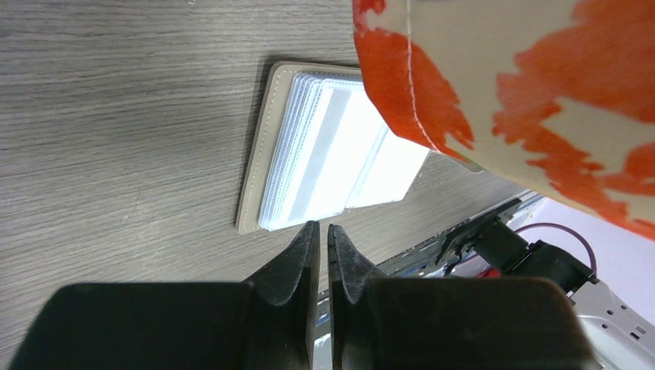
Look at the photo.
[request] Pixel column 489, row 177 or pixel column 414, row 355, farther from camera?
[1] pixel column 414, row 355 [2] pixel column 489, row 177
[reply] 2
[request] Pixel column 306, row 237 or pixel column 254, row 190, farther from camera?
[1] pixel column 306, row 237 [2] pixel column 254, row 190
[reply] 2
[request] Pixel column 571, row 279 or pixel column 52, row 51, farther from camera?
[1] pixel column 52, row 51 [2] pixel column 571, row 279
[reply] 2
